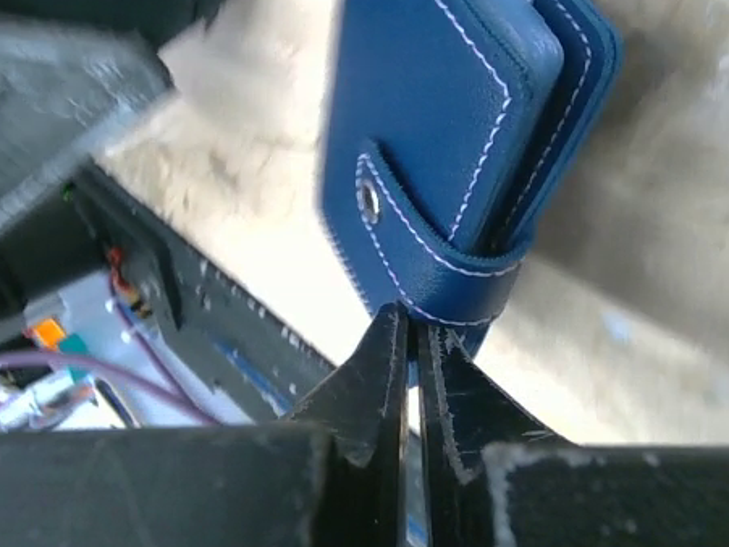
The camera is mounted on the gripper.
> Depth reading at the spot at (x=615, y=246)?
137 millimeters
> Depth reading at the spot at (x=424, y=217)?
119 millimeters
> Depth reading at the spot at (x=589, y=154)?
130 millimeters
